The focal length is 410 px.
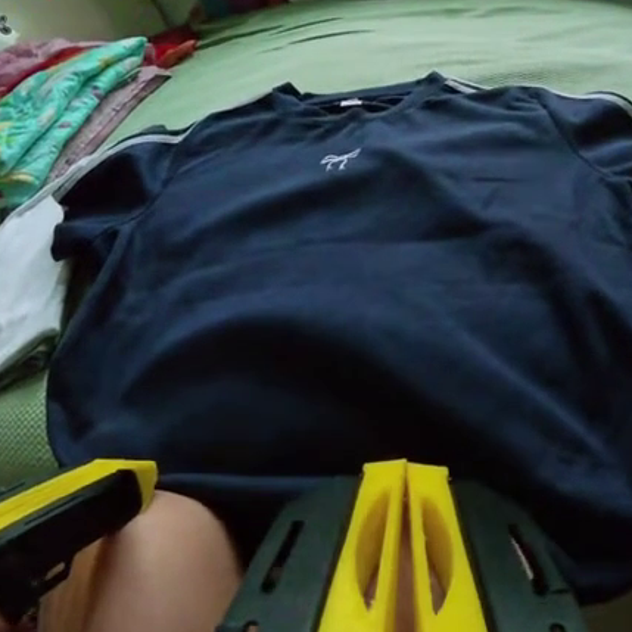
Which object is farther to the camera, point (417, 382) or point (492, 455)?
point (417, 382)

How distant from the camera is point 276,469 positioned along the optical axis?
0.780 feet

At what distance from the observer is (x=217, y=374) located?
28.4 cm

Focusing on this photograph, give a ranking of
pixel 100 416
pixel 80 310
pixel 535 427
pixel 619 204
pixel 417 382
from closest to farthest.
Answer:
pixel 535 427 → pixel 417 382 → pixel 619 204 → pixel 100 416 → pixel 80 310

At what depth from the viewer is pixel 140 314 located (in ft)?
1.20

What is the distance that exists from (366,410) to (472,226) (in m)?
0.15

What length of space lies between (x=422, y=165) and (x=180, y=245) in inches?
8.73

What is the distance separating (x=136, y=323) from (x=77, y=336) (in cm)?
6.9

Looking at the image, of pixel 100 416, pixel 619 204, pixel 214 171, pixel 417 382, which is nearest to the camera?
pixel 417 382

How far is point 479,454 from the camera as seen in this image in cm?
18.8

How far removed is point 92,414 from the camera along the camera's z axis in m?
0.33

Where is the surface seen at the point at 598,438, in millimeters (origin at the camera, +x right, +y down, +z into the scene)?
(144, 53, 171)

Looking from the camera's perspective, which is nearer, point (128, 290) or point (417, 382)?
point (417, 382)

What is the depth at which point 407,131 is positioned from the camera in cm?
39.3

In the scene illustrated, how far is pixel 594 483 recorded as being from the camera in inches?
6.08

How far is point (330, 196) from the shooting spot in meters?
0.36

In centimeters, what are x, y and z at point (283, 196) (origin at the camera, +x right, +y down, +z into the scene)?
(-3.1, -10.7, 38.0)

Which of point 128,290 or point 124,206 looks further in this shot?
point 124,206

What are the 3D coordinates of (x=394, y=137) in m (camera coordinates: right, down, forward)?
(0.064, -0.173, 0.389)

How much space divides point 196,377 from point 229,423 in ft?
0.16

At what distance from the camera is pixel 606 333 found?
195mm

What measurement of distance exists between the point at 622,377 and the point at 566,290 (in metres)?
0.06

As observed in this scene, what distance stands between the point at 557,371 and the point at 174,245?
34.6cm
